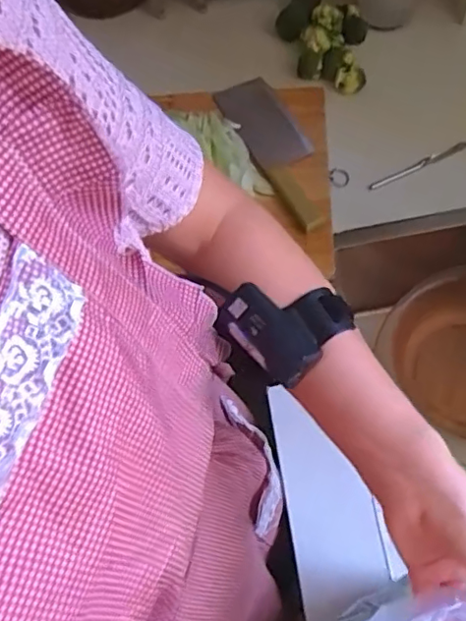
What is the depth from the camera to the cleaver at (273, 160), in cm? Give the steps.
Edges: (228, 87), (322, 222)
Actual span across the view ≈ 22.3 cm
Apparent span = √((322 - 228)² + (222 - 87)²) = 165 px
Focal length ≈ 550 px
Distance = focal length · actual span / apparent span = 550 · 22.3 / 165 = 74.3 cm
